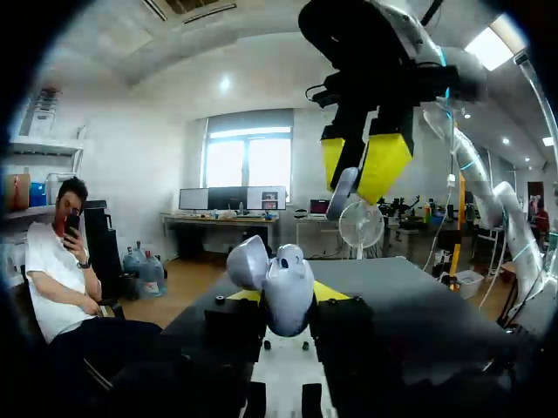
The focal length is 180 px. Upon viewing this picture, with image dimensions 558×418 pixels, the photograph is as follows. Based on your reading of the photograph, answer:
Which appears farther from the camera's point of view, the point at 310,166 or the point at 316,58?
the point at 310,166

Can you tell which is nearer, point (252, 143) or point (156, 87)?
point (156, 87)

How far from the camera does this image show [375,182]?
0.088 m

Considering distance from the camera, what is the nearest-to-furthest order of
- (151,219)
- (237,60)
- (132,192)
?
(237,60) < (132,192) < (151,219)

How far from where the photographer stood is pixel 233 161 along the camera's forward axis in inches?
117.85

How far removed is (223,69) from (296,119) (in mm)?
1514

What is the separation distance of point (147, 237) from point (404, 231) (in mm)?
3043

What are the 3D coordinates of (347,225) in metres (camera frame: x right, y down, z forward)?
(0.416, 0.089, 1.221)

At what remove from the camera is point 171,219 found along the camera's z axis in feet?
7.468

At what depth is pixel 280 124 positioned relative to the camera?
9.212 ft

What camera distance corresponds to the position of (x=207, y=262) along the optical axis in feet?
8.386

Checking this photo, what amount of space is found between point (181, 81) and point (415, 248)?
3210 millimetres

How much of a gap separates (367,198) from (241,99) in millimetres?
2967

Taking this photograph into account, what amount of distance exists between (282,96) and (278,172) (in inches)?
48.89

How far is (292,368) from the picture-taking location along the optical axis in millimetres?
185

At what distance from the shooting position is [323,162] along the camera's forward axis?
2778 mm

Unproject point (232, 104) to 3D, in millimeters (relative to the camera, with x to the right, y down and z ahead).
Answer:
(-882, -1743, 2493)

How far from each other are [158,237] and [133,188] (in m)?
0.831

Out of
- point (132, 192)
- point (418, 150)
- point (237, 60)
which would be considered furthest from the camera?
point (418, 150)

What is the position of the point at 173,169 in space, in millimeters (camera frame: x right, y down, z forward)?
(-1863, -720, 2550)

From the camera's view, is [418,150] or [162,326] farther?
[418,150]

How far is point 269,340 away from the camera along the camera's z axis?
25.0 cm

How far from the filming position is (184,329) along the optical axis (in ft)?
0.825
